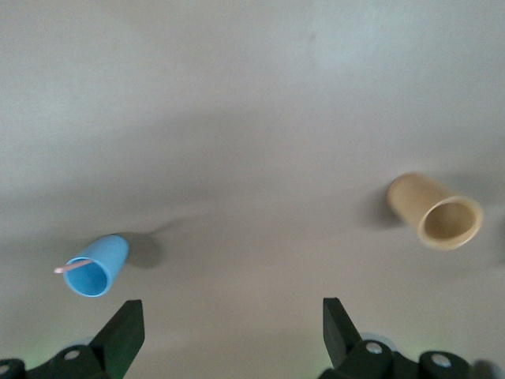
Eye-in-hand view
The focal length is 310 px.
How far forward of the tool tip is the cardboard tube near (446,219), along the tool axis, in millimeters? Just the number.
Answer:
304
How much approach distance remains between the fingertips and the pale pink chopstick near (80,264), in millimeters? Just the number.
Answer:
330
how far is the cardboard tube near (446,219) off the gripper centerline, left or right, in millimeters? Just the number. Count left as positive.
Answer:
-312
is the pale pink chopstick near (80,264) more right than the gripper fingers
Answer yes or no.
Answer:
no
